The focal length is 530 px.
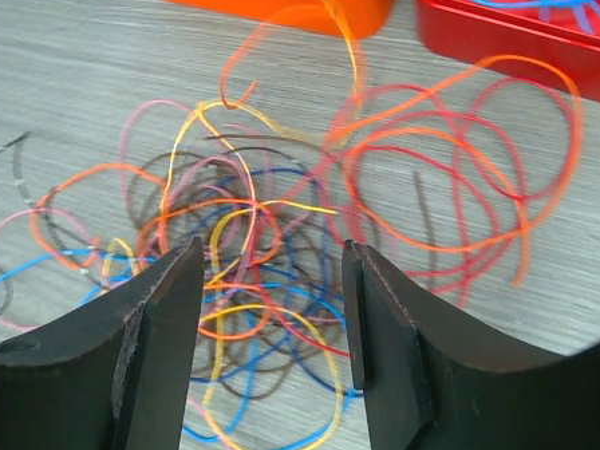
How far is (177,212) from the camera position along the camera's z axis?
13.21 inches

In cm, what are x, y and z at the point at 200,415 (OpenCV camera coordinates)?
(-5.9, 11.3, 31.5)

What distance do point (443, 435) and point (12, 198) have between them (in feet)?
1.265

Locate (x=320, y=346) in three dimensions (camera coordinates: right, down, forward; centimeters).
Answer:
(1.2, 6.9, 30.4)

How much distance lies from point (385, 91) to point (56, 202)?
238 mm

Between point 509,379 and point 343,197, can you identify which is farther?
point 343,197

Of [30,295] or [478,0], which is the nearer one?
[478,0]

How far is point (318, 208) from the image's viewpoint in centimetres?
31.5

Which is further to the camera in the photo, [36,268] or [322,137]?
[36,268]

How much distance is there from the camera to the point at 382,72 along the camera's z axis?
1.065ft

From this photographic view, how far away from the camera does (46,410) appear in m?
0.054

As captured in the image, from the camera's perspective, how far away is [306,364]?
1.001ft

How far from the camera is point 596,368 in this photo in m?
0.041

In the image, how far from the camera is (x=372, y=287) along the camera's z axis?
11.7cm

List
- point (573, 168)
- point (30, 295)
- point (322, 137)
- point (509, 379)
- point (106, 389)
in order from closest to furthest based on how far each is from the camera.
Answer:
point (509, 379) < point (106, 389) < point (573, 168) < point (322, 137) < point (30, 295)

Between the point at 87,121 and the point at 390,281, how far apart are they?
0.323 meters

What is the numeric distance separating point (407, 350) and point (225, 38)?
31.6cm

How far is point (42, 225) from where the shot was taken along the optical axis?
365 millimetres

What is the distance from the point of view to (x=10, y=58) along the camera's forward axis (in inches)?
15.71

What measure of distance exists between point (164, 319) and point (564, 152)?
263mm

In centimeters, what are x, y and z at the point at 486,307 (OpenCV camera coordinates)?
(10.1, 4.4, 28.8)

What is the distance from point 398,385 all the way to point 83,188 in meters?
0.322

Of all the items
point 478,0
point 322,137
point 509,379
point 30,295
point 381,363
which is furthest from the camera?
point 30,295
